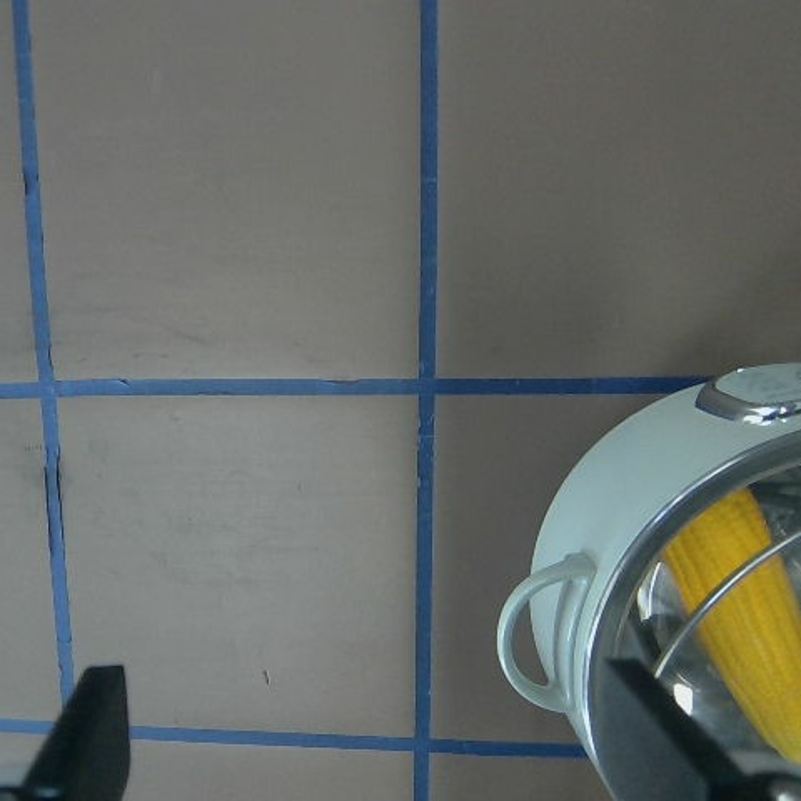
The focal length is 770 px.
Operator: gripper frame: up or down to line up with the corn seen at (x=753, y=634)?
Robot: down
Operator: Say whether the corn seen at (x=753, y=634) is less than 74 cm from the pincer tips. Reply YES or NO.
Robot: YES
